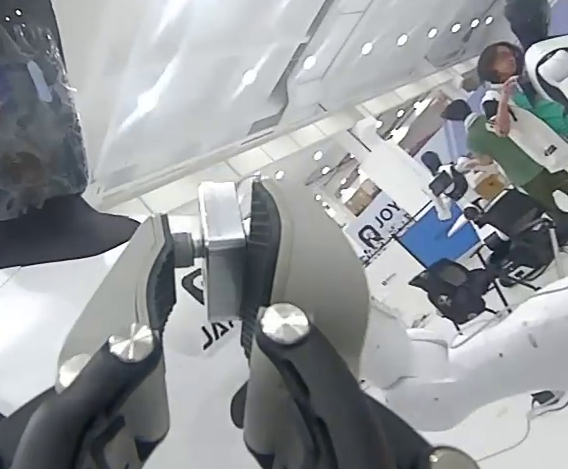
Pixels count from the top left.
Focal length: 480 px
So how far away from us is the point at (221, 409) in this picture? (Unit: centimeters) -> about 30.2 centimeters
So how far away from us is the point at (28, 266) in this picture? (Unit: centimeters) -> about 34.3 centimeters
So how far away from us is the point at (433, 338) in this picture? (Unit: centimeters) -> about 68.3 centimeters
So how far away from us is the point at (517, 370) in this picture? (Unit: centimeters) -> about 59.6 centimeters
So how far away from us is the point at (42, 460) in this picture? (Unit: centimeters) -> about 6.4 centimeters
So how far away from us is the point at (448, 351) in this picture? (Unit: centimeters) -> about 66.4 centimeters
